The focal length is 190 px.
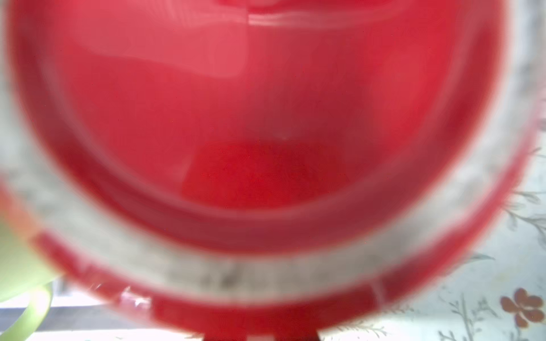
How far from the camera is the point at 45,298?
0.111 metres

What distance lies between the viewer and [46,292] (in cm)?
11.1

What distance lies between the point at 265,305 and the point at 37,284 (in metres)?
0.137

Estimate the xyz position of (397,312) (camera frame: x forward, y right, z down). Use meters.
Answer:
(0.107, 0.075, 0.077)

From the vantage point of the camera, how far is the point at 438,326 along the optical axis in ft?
0.341

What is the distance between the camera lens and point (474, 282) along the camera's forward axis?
0.103 metres

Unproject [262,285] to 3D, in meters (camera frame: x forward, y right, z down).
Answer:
(0.077, -0.001, 0.045)

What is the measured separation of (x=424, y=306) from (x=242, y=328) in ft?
0.358

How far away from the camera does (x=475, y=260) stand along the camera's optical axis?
0.338ft

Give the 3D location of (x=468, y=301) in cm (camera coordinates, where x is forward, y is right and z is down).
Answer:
(10.3, 11.1, 6.8)

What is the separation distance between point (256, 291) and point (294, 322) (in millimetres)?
35

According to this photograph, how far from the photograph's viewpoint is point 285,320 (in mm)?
61

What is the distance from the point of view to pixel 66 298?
12.6 cm

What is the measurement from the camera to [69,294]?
126mm

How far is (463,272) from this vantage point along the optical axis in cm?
10.4
